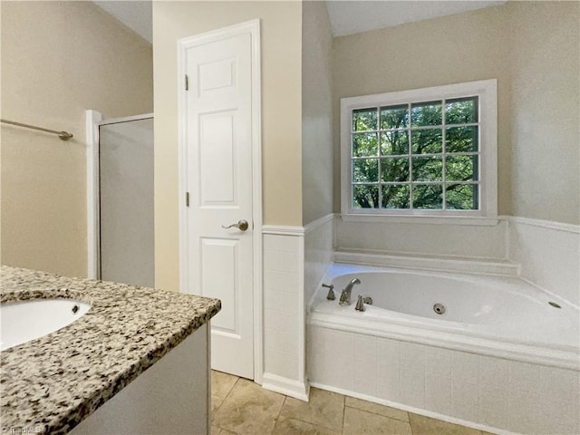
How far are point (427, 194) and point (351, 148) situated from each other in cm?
80

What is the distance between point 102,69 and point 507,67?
3267mm

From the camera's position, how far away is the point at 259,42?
1.44m

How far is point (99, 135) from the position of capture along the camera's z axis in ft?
6.86

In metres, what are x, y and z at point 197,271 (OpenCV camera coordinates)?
(-0.59, 0.34, 1.64)

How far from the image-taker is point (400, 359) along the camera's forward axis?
1.34 m

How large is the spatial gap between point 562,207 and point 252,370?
208cm

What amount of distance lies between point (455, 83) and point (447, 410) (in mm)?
2294

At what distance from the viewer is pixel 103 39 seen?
7.13 feet

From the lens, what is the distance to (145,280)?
202cm

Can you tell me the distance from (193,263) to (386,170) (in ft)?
6.06

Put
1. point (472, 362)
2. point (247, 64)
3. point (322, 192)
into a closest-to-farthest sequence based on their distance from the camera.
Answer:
point (472, 362) → point (247, 64) → point (322, 192)

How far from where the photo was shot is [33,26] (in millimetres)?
1745

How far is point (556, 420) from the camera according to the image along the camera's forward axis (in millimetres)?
1130

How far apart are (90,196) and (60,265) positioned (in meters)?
0.56

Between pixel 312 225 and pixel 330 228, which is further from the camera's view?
pixel 330 228

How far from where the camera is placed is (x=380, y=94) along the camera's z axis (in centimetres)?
229

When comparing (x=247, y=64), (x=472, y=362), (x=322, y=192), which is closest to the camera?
(x=472, y=362)

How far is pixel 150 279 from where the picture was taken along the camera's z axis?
6.60 ft

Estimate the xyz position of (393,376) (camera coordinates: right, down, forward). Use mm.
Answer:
(548, 839, 1358)

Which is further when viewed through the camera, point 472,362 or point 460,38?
point 460,38

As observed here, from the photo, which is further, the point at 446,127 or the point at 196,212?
the point at 446,127

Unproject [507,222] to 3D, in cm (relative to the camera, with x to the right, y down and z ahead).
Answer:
(172, 4, 204)
